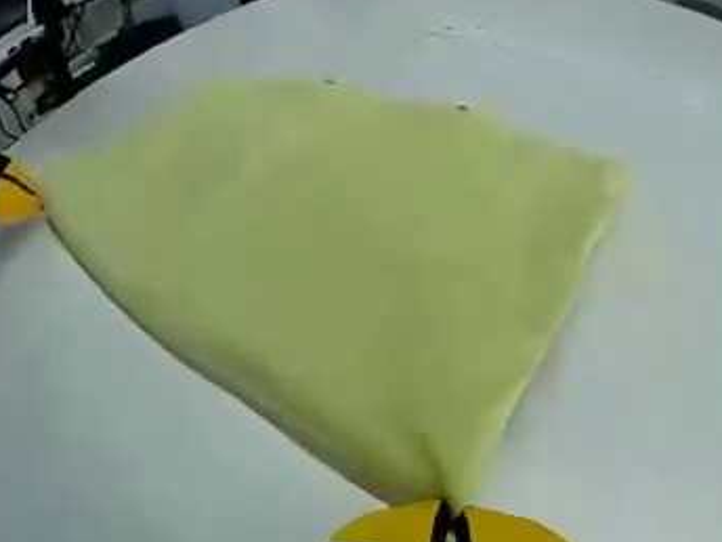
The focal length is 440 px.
[request] The surface at column 282, row 423 or the surface at column 143, row 349: which one is farther away from the camera?
(a) the surface at column 143, row 349 (b) the surface at column 282, row 423
[reply] (a)
[request] The surface at column 143, row 349 from the surface at column 399, row 494, distance?
(a) 12.4 centimeters (b) 8.5 centimeters
[reply] (a)
[request] How far is the surface at column 129, row 34 away from the surface at column 511, row 288?
(a) 284.2 centimeters (b) 121.9 centimeters (c) 79.9 centimeters (d) 186.2 centimeters
[reply] (a)
